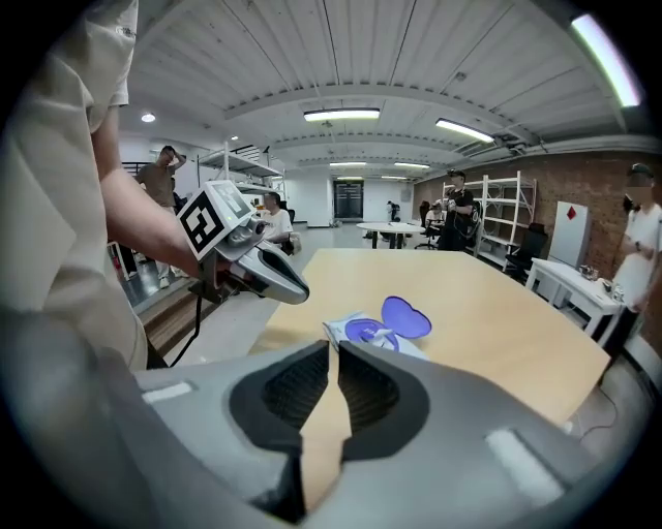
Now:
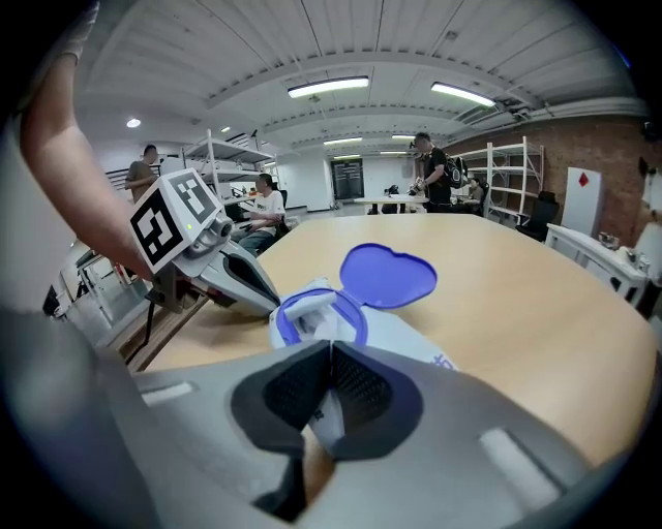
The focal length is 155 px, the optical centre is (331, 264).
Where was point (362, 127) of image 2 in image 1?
[367, 152]
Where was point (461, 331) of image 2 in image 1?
[443, 348]
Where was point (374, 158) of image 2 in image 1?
[375, 181]
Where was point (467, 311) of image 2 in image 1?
[447, 337]
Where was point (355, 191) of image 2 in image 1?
[354, 211]
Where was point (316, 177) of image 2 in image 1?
[318, 194]
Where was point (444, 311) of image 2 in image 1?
[434, 336]
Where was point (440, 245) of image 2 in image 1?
[434, 286]
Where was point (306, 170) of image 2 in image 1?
[310, 187]
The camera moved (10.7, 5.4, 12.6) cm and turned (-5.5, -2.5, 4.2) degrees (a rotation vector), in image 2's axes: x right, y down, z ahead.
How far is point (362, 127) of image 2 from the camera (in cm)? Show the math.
Same point in image 1: (367, 152)
Lens distortion: too large to triangulate
Estimated depth ≈ 391.8 cm
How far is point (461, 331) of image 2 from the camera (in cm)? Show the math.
Same point in image 1: (443, 348)
Lens distortion: too large to triangulate
Estimated depth ≈ 14.2 cm
